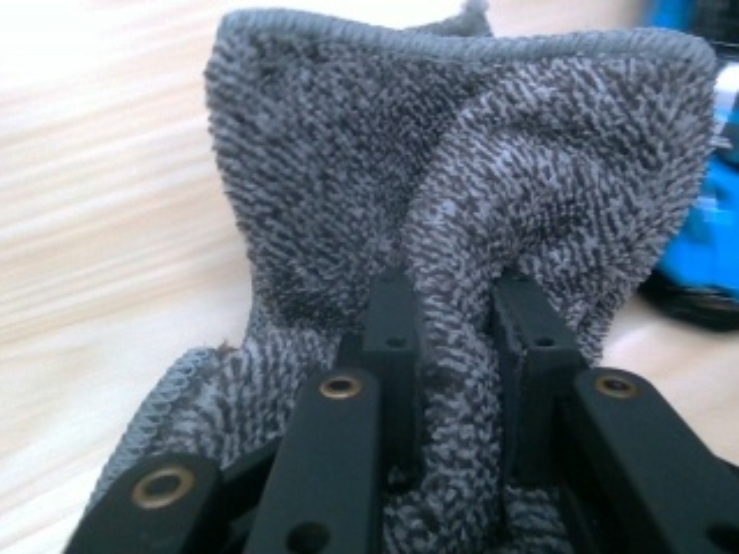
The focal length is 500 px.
**Question:** How far off is point x=587, y=153 from whoever took this picture? No need to be exact.
**Answer:** 86 mm.

**Question:** the grey terry cloth near x=456, y=174 or point x=172, y=114 nearer to camera
**Answer:** The grey terry cloth near x=456, y=174.

**Question:** Say the depth of point x=640, y=192. No need to be exact.
**Answer:** 86 mm.

**Question:** Need to know if point x=534, y=255 is further from the camera than point x=116, y=377. (Y/N)
**Answer:** N.

